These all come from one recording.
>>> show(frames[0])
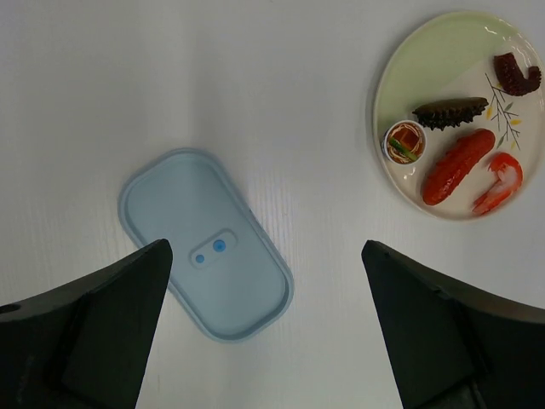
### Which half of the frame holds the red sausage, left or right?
right

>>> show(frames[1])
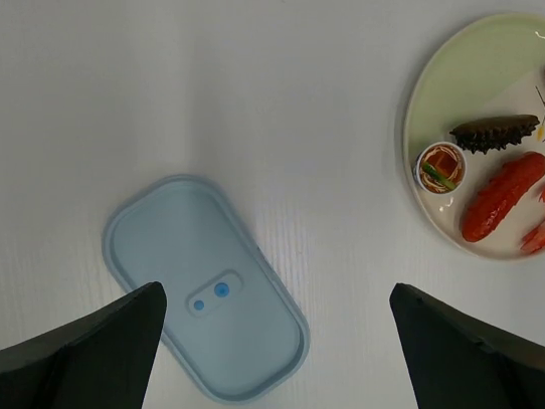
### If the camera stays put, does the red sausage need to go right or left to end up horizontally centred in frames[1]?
left

